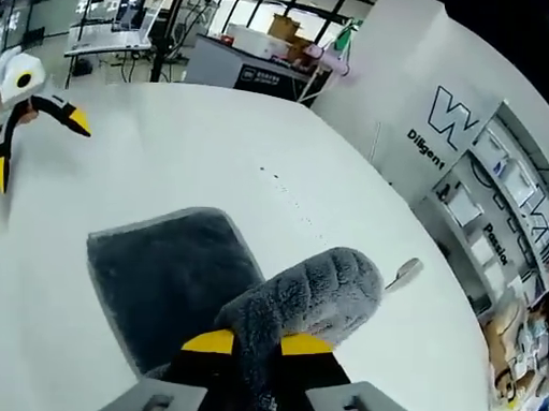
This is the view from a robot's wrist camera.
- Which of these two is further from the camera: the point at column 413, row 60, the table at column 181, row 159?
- the point at column 413, row 60
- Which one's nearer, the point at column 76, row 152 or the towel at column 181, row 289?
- Should be the towel at column 181, row 289.
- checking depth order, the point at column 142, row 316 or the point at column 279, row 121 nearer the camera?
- That's the point at column 142, row 316.
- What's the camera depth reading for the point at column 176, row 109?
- Depth: 49.2cm.
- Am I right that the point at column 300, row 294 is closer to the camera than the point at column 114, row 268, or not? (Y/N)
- Y.
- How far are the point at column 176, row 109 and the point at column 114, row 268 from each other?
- They're about 44.7cm apart.
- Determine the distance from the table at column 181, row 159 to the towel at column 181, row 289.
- I'd say 25.4cm.
